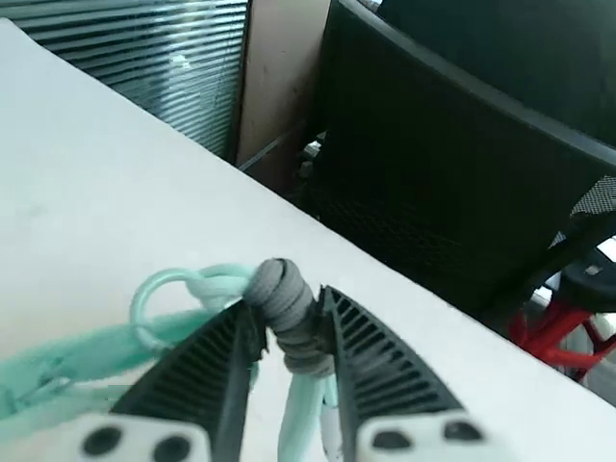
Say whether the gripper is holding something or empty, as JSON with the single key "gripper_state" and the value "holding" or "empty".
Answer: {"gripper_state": "holding"}
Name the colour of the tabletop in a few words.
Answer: White
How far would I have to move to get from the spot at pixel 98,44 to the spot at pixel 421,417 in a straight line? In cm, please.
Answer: 109.2
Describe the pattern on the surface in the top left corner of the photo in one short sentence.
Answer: It has a pattern of narrow, parallel slats, like a window blind.
